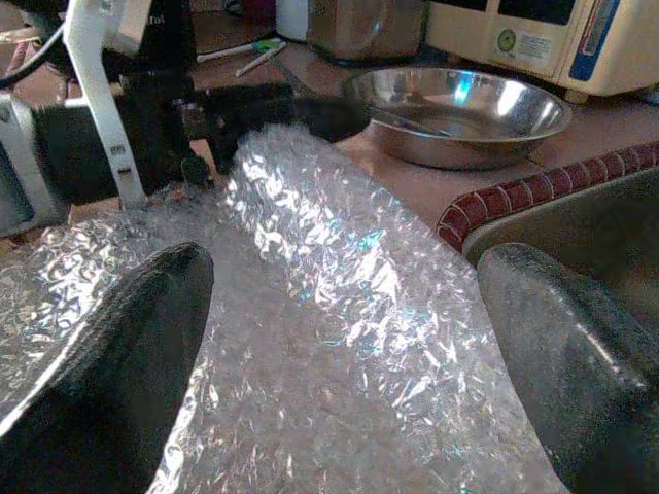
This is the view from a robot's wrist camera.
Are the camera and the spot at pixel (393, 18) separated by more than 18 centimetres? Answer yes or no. Yes.
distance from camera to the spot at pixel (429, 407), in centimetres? 10
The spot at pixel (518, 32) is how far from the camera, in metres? 0.37
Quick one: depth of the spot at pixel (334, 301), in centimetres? 14
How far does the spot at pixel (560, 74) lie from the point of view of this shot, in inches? 14
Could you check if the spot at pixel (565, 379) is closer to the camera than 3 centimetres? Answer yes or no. No.
